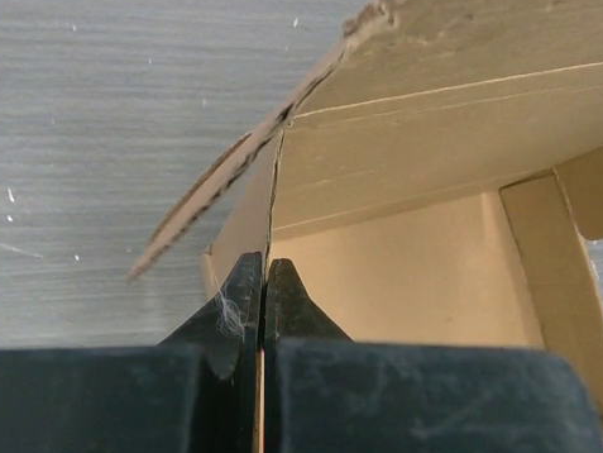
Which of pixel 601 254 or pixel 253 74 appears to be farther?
pixel 601 254

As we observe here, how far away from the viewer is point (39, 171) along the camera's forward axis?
1.150ft

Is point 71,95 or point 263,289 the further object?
point 71,95

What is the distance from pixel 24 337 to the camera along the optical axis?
0.327m

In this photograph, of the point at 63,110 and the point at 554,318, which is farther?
the point at 554,318

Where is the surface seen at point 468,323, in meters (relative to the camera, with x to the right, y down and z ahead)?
(0.125, 0.073, 0.385)

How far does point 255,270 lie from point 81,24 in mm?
346

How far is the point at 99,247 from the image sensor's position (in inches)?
13.79

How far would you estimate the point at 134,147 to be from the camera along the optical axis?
0.371 meters

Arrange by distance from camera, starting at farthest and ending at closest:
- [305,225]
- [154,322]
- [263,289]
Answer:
[154,322]
[305,225]
[263,289]

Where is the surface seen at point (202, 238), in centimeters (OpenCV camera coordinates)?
(-7.4, 0.9, 36.9)

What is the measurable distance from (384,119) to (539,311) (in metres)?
0.301

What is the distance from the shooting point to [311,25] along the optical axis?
0.431m

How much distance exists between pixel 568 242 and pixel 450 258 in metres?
0.082

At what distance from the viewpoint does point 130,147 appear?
37.1 centimetres

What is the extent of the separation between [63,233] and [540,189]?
34.8 centimetres

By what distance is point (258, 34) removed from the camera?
417mm

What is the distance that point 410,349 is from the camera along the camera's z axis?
0.036m

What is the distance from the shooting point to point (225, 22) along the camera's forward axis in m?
0.412

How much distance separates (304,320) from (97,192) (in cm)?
30.6

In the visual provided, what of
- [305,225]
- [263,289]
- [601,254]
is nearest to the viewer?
[263,289]

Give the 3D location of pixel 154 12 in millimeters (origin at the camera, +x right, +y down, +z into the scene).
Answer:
(-123, -179, 398)

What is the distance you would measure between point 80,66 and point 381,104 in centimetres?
31.4
